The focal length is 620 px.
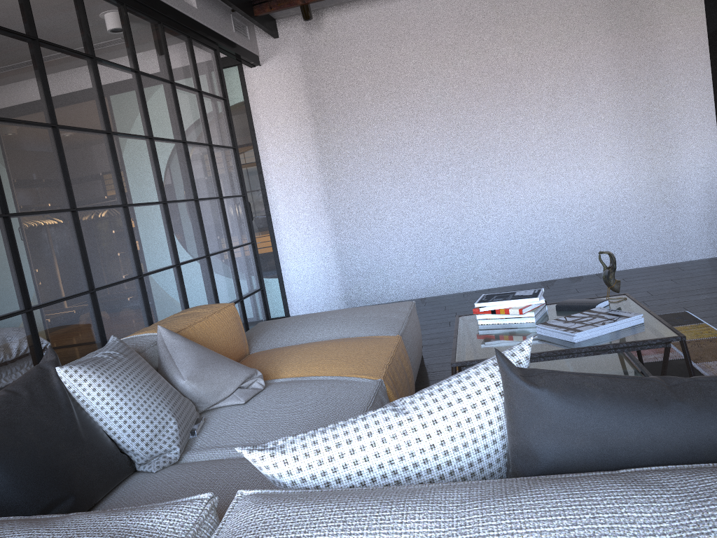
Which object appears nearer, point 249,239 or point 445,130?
point 249,239

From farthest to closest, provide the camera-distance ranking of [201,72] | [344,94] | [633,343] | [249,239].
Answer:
[344,94], [249,239], [201,72], [633,343]

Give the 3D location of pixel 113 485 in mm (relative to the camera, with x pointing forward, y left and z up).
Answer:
(1584, 624, -541)

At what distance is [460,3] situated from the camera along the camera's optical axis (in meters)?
5.36

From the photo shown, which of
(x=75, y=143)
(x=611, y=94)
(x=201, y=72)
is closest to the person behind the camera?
(x=75, y=143)

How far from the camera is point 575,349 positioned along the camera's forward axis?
6.77ft

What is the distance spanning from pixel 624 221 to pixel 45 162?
4.57 metres

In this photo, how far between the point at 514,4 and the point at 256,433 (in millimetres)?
4734

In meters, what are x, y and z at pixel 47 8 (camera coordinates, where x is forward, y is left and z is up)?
(2.83, 1.42, 1.21)

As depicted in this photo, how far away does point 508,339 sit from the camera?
7.65ft

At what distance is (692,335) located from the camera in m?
3.27

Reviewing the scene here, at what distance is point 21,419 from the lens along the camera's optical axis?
1.45 m

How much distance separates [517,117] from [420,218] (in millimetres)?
1215

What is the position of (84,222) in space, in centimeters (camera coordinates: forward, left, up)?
(287, 127, 23)

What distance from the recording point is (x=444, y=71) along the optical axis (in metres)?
5.47

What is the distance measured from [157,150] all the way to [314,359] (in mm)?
1843

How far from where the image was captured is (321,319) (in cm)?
339

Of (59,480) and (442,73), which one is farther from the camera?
(442,73)

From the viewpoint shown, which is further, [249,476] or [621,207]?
[621,207]

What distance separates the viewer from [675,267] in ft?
16.9

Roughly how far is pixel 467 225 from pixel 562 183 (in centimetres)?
89

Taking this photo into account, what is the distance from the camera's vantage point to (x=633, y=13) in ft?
16.9

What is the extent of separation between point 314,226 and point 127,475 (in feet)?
14.2
